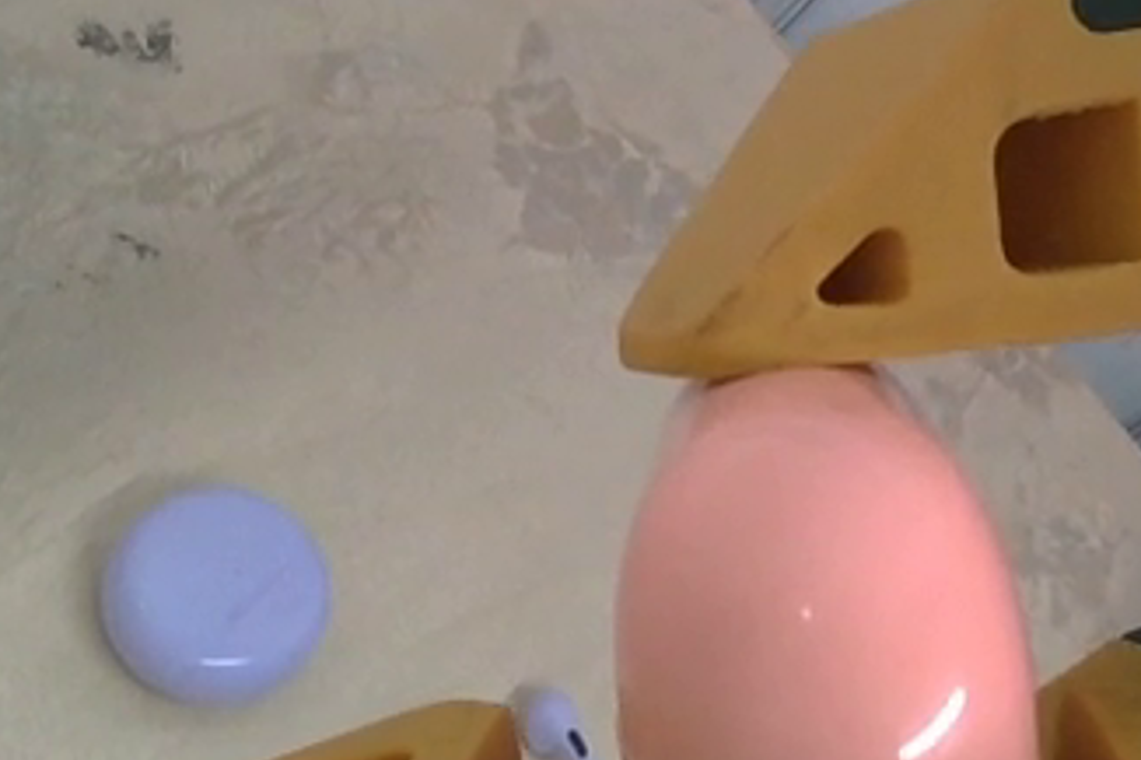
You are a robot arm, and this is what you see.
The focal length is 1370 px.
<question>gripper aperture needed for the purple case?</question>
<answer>4.8 cm</answer>
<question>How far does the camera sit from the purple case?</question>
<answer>29.8 cm</answer>
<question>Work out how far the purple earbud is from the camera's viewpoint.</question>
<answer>35.0 cm</answer>
